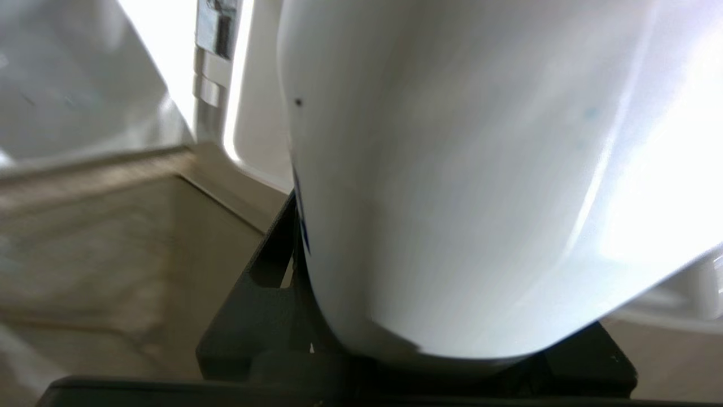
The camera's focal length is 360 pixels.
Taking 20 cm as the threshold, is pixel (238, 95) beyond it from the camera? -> Yes.
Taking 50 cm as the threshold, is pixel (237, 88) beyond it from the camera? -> No.
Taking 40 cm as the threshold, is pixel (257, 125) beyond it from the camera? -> No.
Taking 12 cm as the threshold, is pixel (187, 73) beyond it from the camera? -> Yes.
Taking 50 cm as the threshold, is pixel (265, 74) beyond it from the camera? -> No.
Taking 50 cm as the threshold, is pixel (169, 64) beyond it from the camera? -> No.
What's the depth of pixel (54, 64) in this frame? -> 21.8 cm.
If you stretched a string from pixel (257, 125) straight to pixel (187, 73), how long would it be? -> 6.2 cm.
